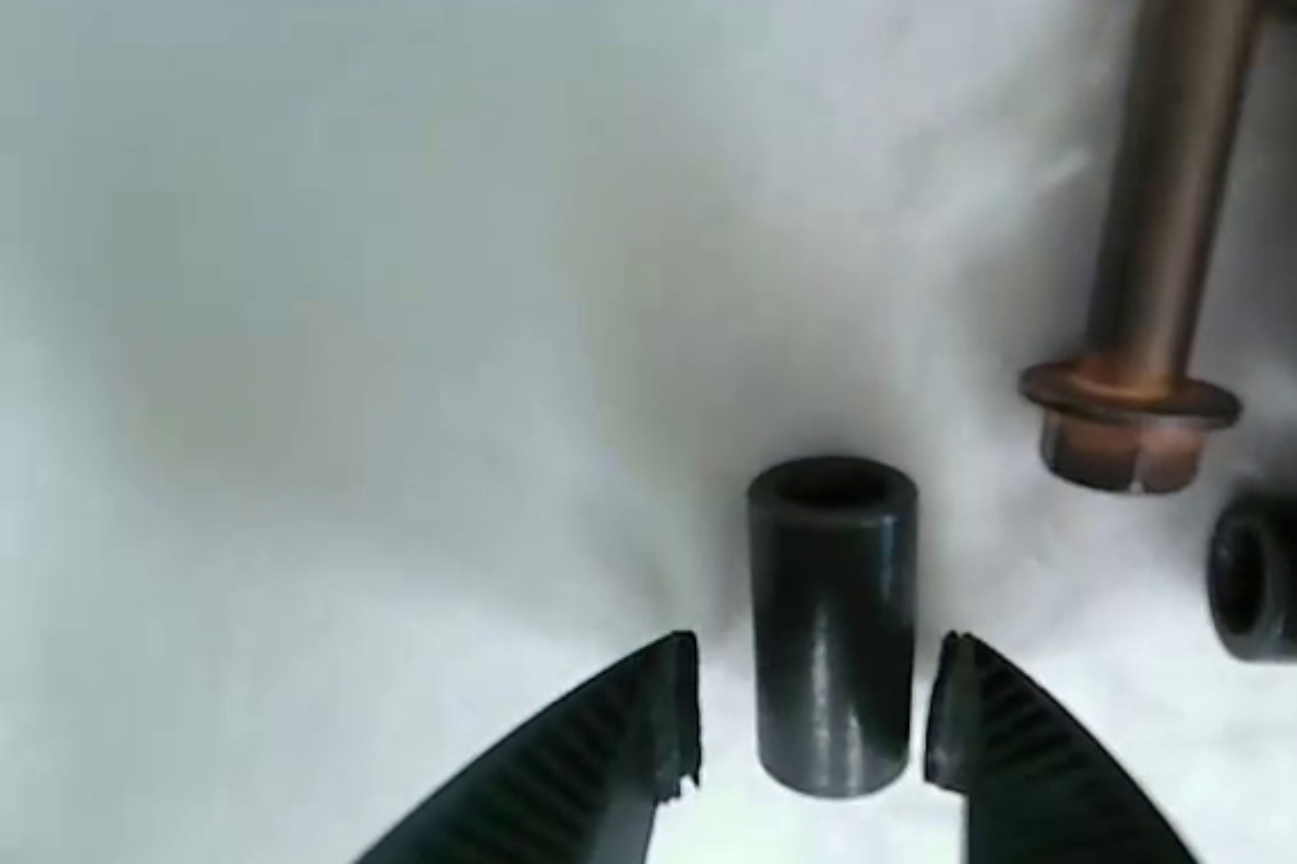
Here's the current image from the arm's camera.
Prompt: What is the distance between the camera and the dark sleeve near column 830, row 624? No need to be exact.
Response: Around 12 cm.

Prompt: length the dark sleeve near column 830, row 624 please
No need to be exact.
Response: Around 4 cm.

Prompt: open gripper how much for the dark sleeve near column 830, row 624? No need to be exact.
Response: Around 2 cm.

